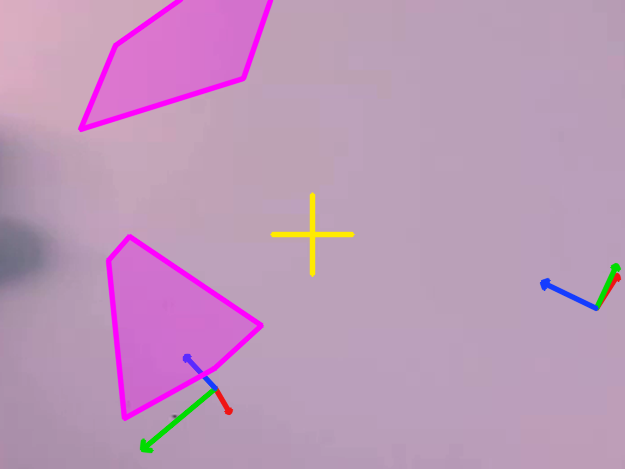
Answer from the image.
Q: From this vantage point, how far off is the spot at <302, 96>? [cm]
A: 58.5
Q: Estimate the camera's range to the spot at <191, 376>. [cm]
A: 45.6
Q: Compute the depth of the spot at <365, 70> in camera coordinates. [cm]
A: 60.0
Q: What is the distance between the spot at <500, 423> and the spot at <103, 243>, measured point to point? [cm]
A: 19.8
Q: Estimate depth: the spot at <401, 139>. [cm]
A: 56.3
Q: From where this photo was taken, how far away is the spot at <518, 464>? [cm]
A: 43.1
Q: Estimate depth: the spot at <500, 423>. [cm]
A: 44.4
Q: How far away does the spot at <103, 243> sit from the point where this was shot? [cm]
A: 50.8
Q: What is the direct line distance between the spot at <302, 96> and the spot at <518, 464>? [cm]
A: 24.0
